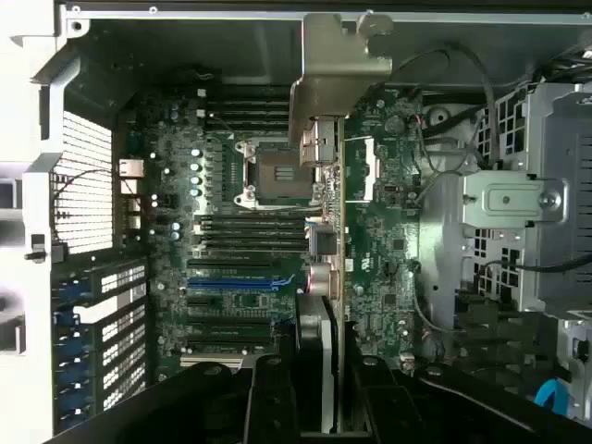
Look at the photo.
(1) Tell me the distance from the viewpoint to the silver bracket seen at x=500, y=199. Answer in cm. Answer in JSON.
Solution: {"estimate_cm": 30.1}
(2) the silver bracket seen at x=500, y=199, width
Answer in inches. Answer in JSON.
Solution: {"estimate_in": 1.9}
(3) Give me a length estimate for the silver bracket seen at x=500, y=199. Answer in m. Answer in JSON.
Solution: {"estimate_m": 0.087}
